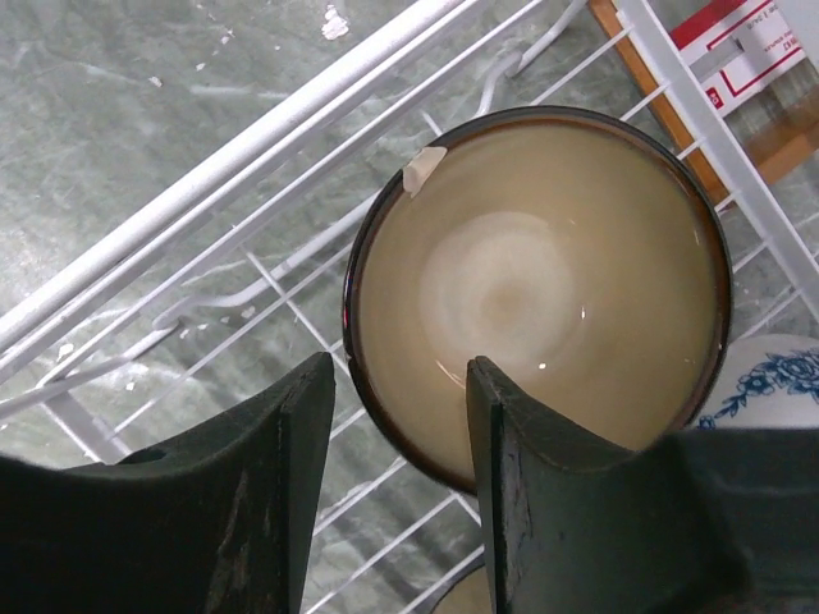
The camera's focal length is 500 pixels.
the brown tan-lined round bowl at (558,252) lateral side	right
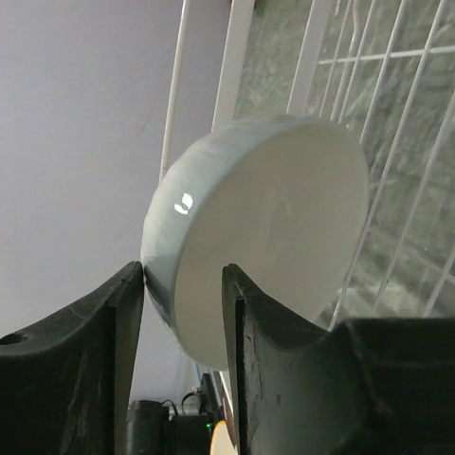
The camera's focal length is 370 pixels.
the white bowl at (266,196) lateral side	right
